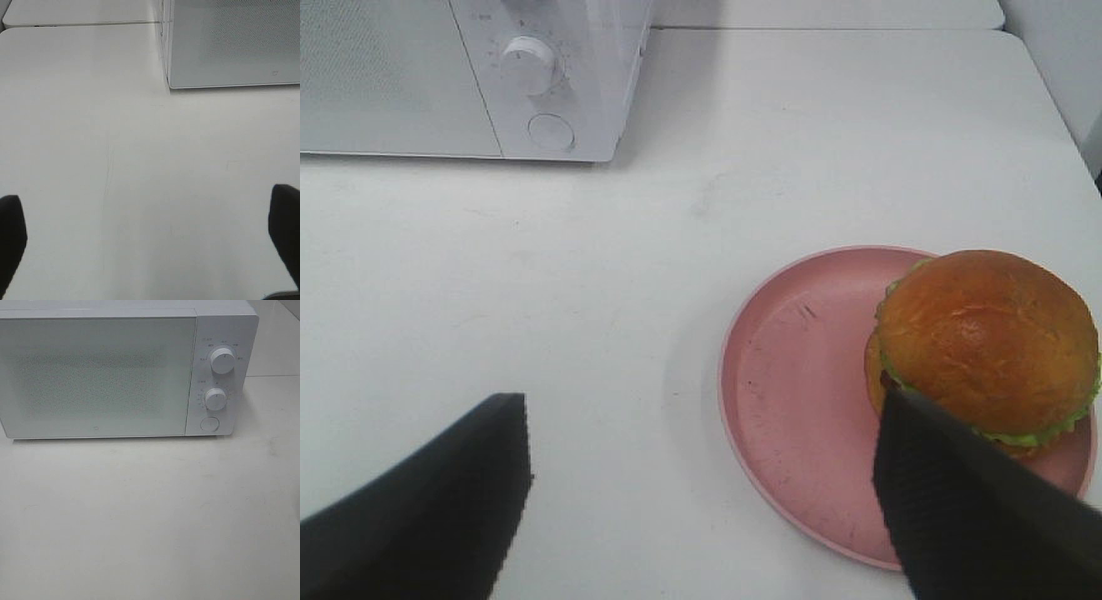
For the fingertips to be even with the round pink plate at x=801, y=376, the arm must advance 24.7 centimetres.
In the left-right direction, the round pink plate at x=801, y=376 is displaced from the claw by 6.9 centimetres to the right.
